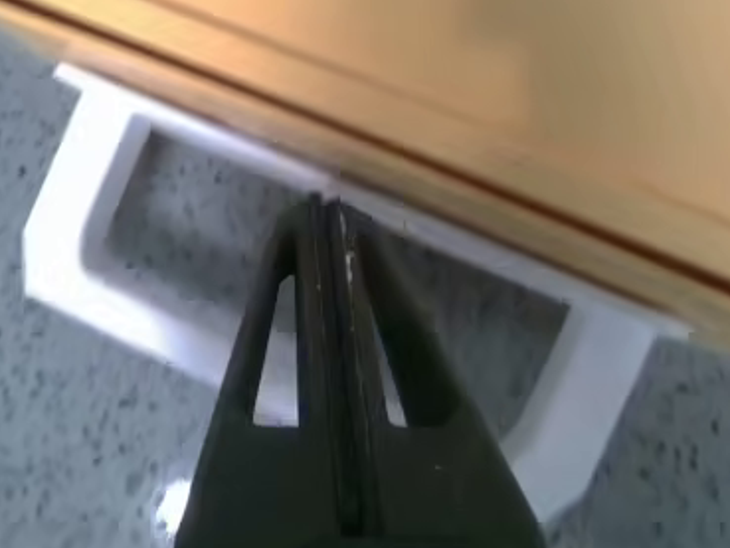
Need depth of the surface at (412, 319) from the camera. In centimetres, please. Just the number.
Answer: 9.6
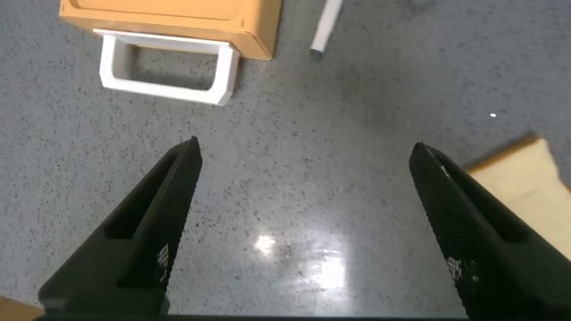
Need depth of the drawer at (169, 13) from the camera. In centimetres, please. Just the number.
Answer: 25.2
